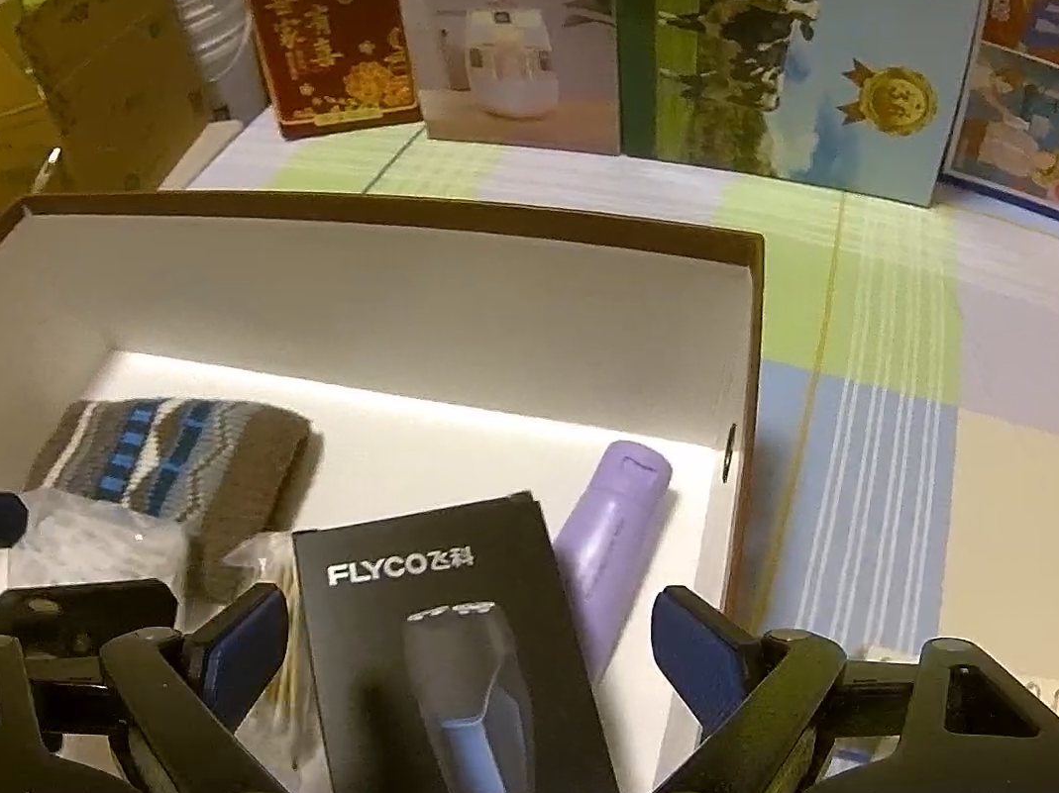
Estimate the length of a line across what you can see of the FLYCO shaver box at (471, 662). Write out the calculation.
True size ~ 7.7 cm
Edge pixels: (316, 690), (579, 644)
Size in pixels = sqrt((579 - 316)**2 + (690 - 644)**2) = 267 px
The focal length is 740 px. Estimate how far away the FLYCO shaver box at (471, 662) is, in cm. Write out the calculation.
Depth = focal length * true size / size in pixels = 740 * 7.7 / 267 = 21.3 cm
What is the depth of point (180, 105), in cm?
110.9
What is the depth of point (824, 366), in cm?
32.3
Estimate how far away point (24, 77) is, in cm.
77.6
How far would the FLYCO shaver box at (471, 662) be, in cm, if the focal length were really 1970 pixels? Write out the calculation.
Depth = focal length * true size / size in pixels = 1970 * 7.7 / 267 = 56.8 cm
